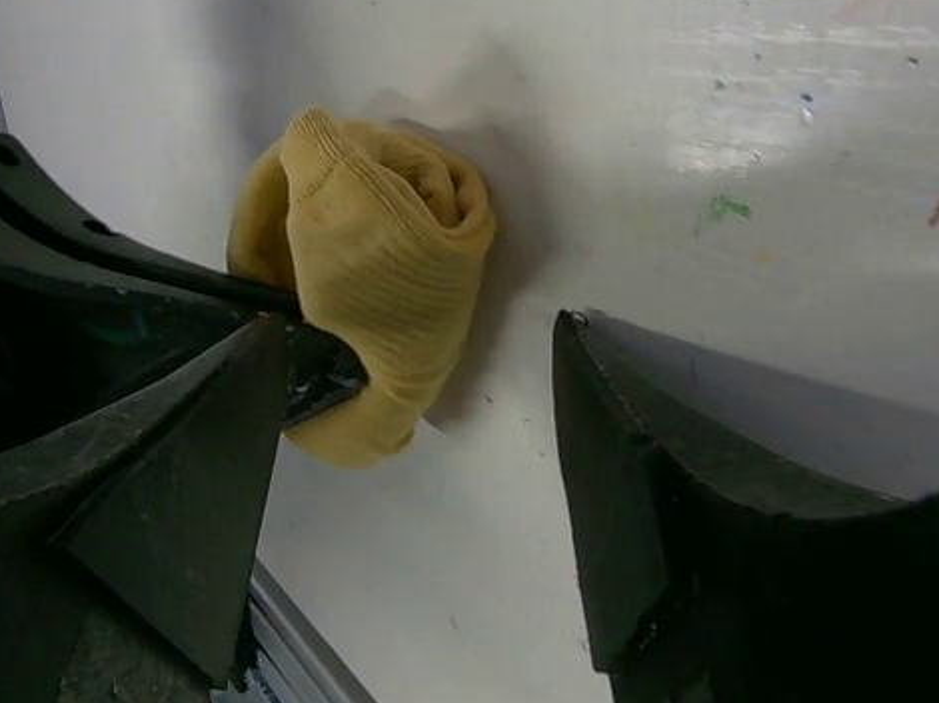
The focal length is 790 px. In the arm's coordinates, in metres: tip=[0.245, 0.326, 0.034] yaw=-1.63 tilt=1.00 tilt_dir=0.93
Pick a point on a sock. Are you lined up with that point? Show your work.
Sock: at (380, 254)
Going straight down, the gripper lands at: (447, 328)
Error right in the picture ≈ -0.006 m
Error up in the picture ≈ 0.017 m
Picture right, in the arm's axes = (cos(yaw), sin(yaw)) = (cos(-1.63), sin(-1.63)) = (-0.059, -0.998)
Picture up, in the arm's axes = (-sin(yaw), cos(yaw)) = (0.998, -0.059)
Move = error right × picture right + error up × picture up = -0.006 × (-0.059, -0.998) + 0.017 × (0.998, -0.059) = (0.017, 0.005) m
Goal = tip + move = (0.245, 0.326) + (0.017, 0.005) = (0.262, 0.331) m
Distance to move = √(0.017² + 0.005²) = 0.018 m
Lined up (within 0.02 m)? 0.018 < 0.02, so yes
